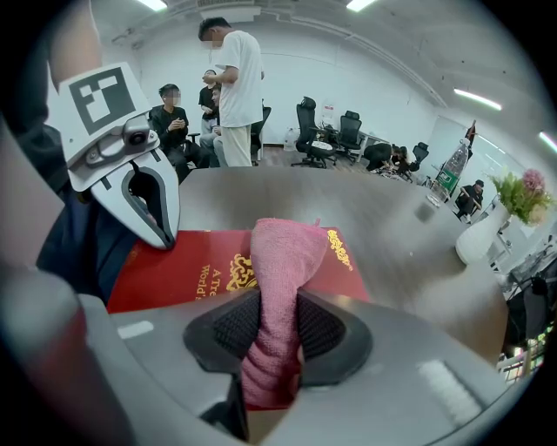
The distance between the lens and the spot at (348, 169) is 2.4 metres.
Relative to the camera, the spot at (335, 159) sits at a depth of 2.6 metres.
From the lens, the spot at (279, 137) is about 2.7 metres away.
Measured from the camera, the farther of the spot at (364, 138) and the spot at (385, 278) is the spot at (364, 138).
